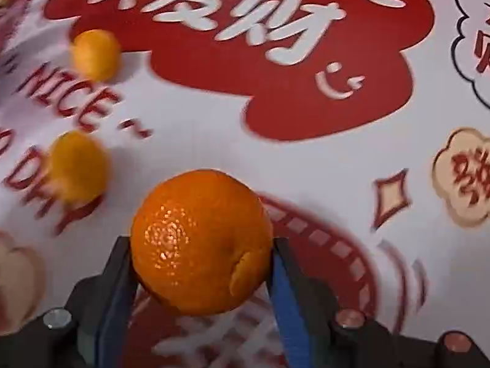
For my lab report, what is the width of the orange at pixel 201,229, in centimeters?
approximately 4.1 centimeters
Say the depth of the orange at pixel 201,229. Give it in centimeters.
approximately 9.8 centimeters
